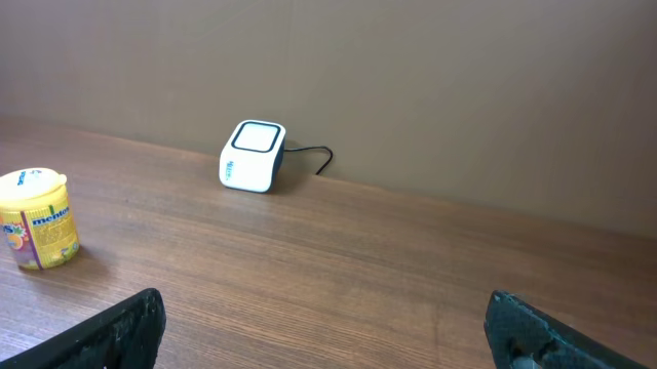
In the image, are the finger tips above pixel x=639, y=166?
no
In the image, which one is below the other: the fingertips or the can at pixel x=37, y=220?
the fingertips
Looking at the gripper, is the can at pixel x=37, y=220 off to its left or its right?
left
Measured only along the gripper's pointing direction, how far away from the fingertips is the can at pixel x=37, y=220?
20.1 centimetres
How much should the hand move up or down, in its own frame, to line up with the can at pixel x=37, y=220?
down: 9.4 centimetres
